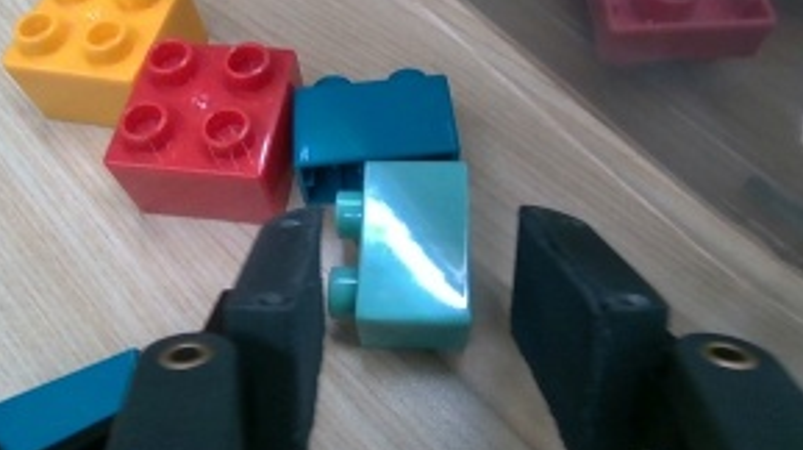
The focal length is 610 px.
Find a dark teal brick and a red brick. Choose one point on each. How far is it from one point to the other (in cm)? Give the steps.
Dark teal brick: at (373, 123), depth ~ 11.7 cm
Red brick: at (201, 126), depth ~ 11.2 cm
Gap across the image ~ 3.2 cm
Depth gap = 11.7 - 11.2 = 0.5 cm
Total distance = sqrt(gap across the image**2 + depth gap**2) = sqrt(3.2**2 + 0.5**2) = 3.2 cm
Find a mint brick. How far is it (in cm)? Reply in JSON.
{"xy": [415, 251], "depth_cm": 9.0}
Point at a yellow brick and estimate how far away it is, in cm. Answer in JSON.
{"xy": [106, 18], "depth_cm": 12.7}
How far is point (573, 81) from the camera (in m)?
0.138
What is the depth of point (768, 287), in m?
0.112
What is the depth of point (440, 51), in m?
0.145
